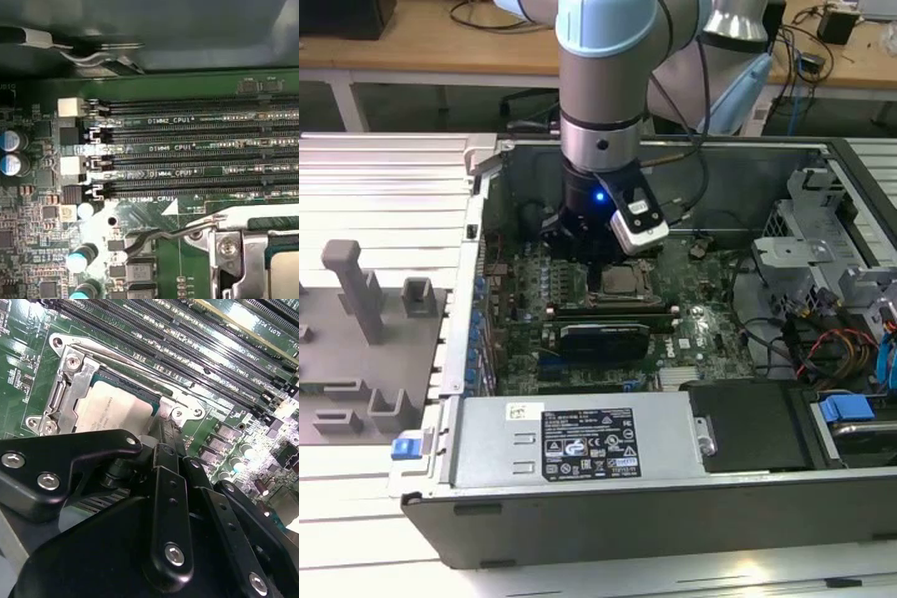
Along the camera's viewing axis, the spot at 78,124 is 16.0 cm out.
From the lens, the spot at 143,292 is about 16.4 cm away.
Measured from the camera, the spot at 58,86 is 17.5 cm away.
